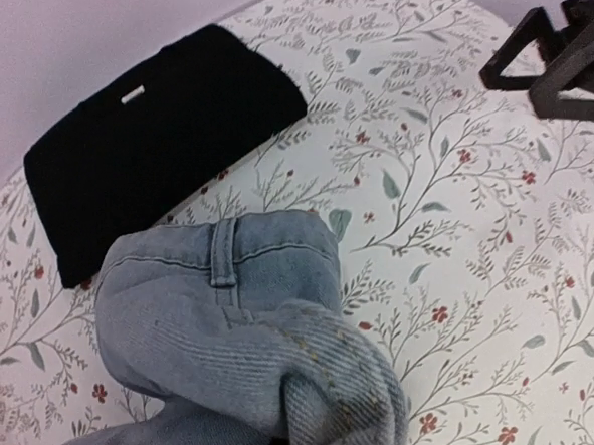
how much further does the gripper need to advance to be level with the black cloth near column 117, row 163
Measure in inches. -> Close to 9.5 inches.
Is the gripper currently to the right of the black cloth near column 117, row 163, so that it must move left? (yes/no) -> yes
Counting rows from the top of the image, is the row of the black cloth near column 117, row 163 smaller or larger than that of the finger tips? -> The row number is smaller for the black cloth near column 117, row 163.
